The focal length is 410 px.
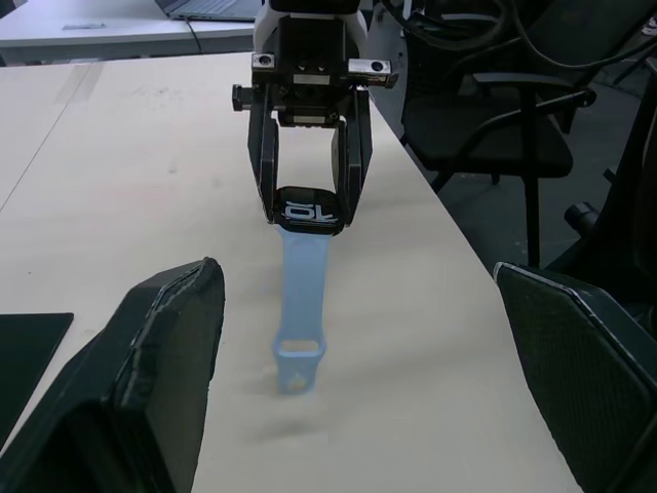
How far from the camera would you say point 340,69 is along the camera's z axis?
204mm

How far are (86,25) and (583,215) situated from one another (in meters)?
1.082

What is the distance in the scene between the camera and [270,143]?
0.193 meters

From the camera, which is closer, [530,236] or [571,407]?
[571,407]

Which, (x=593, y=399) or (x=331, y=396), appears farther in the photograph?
(x=331, y=396)

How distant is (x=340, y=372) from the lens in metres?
0.242

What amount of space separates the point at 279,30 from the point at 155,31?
2.512ft

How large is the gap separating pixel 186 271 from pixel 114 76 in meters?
0.660

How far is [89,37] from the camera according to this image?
0.805 m

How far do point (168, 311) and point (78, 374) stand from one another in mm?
16

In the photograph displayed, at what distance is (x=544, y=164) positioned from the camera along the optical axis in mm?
897

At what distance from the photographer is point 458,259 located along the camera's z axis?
31.9 centimetres

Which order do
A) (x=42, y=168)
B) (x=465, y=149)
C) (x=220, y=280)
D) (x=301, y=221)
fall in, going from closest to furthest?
1. (x=220, y=280)
2. (x=301, y=221)
3. (x=42, y=168)
4. (x=465, y=149)

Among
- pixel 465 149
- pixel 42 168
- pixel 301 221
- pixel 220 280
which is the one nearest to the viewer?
pixel 220 280

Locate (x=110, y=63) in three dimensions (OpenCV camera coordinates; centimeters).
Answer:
(-36.9, -31.5, 69.0)

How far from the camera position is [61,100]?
53.8cm

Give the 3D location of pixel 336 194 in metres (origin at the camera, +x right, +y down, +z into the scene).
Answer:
(0.005, -0.026, 0.202)

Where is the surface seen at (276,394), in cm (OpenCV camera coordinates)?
(-2.8, 8.4, 23.1)

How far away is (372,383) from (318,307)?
0.069 metres

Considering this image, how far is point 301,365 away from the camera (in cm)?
21.7

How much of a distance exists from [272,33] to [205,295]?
0.604ft

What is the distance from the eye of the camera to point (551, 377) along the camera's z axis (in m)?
0.077
